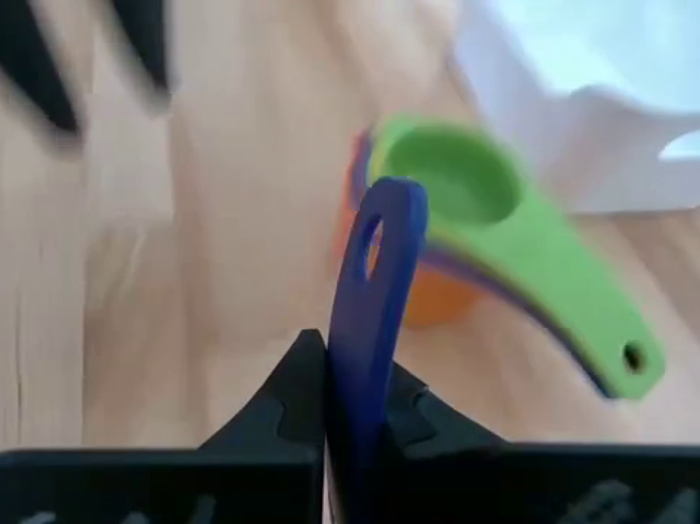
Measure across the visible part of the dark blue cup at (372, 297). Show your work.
True size ≈ 4.0 cm
Endpoints: (345, 418), (399, 178)
Apparent size = √((399 − 345)² + (418 − 178)²) = 246 px
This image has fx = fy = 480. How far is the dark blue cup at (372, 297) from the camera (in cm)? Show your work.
Depth = focal length × true size ÷ apparent size = 480 × 4.0 ÷ 246 = 7.8 cm
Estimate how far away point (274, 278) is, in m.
0.24
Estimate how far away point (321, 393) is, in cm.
7.4
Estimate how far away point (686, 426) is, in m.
0.22
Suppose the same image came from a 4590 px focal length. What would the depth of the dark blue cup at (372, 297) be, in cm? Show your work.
Depth = focal length × true size ÷ apparent size = 4590 × 4.0 ÷ 246 = 74.6 cm
